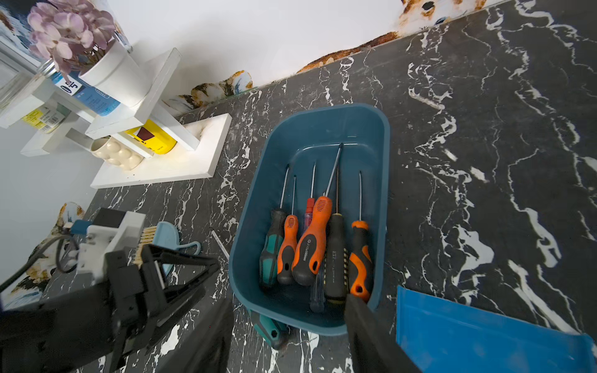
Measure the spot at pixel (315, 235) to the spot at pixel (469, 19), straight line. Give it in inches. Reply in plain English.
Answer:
The direct distance between the spot at pixel (315, 235) and the spot at pixel (469, 19) works out to 16.4 inches.
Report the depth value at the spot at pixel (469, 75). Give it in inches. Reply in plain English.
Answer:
The spot at pixel (469, 75) lies at roughly 11.6 inches from the camera.
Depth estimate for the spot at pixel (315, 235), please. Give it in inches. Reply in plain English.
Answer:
The depth of the spot at pixel (315, 235) is 9.7 inches.
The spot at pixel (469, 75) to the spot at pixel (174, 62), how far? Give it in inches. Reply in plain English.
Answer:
From the spot at pixel (469, 75) to the spot at pixel (174, 62) it is 18.2 inches.
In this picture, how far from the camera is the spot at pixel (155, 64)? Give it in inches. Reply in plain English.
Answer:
The depth at the spot at pixel (155, 64) is 14.3 inches.
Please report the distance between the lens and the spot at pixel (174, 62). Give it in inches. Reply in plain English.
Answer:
From where the picture was taken, the spot at pixel (174, 62) is about 14.2 inches away.
